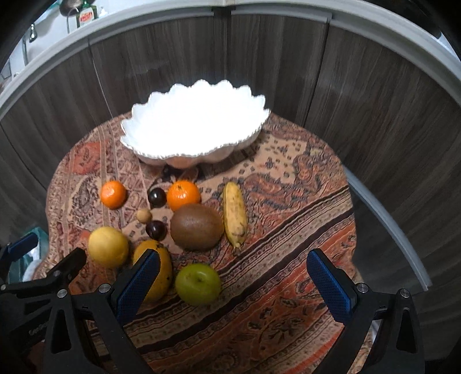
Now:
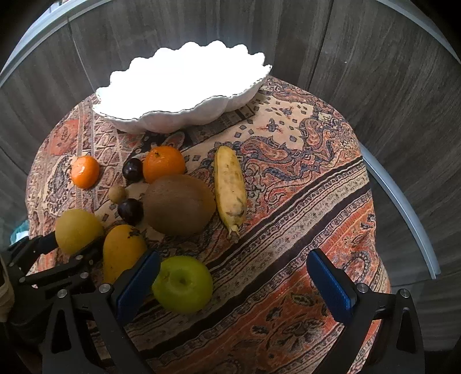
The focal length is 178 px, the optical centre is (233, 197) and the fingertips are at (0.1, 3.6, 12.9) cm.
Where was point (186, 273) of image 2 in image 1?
[201, 275]
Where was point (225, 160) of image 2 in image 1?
[231, 193]
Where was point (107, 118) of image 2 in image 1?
[136, 152]
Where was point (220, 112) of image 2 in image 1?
[228, 154]
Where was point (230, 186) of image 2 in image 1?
[235, 214]
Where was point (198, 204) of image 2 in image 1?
[211, 226]
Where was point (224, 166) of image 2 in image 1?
[231, 198]
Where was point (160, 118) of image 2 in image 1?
[181, 159]
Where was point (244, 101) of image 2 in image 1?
[248, 144]
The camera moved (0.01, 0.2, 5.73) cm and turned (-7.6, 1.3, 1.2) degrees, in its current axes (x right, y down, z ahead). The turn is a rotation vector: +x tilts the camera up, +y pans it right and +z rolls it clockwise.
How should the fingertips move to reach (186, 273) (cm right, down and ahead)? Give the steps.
In image 1: (201, 275)
Lens distortion: small
Corrected for the turn = (201, 275) rotated by (7.6, -1.3, -1.2) degrees = (200, 249)
Shift in y = 249 − 273 = -24 px
Pixels from centre = 249 − 197 = 52 px
Depth = (focal length × move down − pixels from centre × move ahead) ÷ shift = (178 × 0.2 − 52 × 5.73) ÷ (-24) = (35.6 − 297.96) ÷ (-24) = -262.36 ÷ (-24) = 10.9 cm
Right of the camera ≈ -3.2 cm
Down from the camera ≈ 5.1 cm
Offset = (right, down, depth) − fingertips = (-3.2, 5.1, 10.9) − (0.1, 3.6, 12.9) = (-3.3, 1.5, -2.0) cm
Would the fingertips close on that exact spot? maybe
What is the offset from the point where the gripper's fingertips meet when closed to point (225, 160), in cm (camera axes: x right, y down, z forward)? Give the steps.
In image 1: (231, 193)
Lens distortion: too large to triangulate
Depth by eye ≈ 17.7 cm
Right of the camera = (x − centre x) × depth ÷ focal length = (225 − 233) × 17.7 ÷ 178 = -0.8 cm
Down from the camera = (y − centre y) × depth ÷ focal length = (160 − 197) × 17.7 ÷ 178 = -3.7 cm
Offset = (right, down, depth) − fingertips = (-0.8, -3.7, 17.7) − (0.1, 3.6, 12.9) = (-0.9, -7.3, 4.8) cm
Would the fingertips close on that exact spot? no
